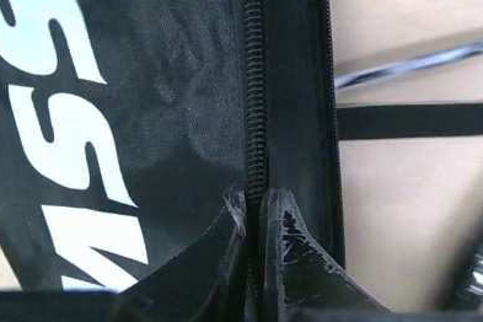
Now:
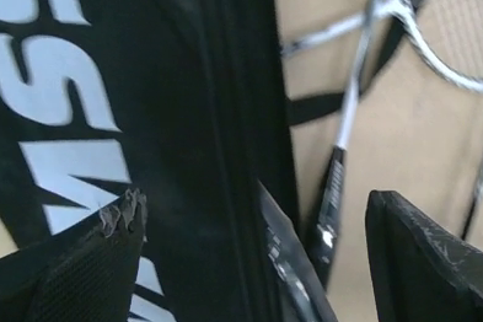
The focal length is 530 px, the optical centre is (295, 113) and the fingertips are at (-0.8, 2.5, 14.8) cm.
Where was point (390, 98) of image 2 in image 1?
out of view
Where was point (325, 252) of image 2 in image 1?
[478, 283]
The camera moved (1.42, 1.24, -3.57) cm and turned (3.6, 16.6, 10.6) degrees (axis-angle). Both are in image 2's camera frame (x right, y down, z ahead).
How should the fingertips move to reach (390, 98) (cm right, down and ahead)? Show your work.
Same point in image 1: out of view, so can't triangulate
Estimated depth ≈ 37.5 cm
Right of the camera = (x - centre x) * depth / focal length = (390 - 295) * 37.5 / 530 = 6.7 cm
Down from the camera = (y - centre y) * depth / focal length = (98 - 113) * 37.5 / 530 = -1.1 cm
From the fingertips = (right, down, depth) - fingertips = (6.7, -1.1, 37.5) - (-0.8, 2.5, 14.8) = (7.5, -3.6, 22.7) cm
Between the fingers? no
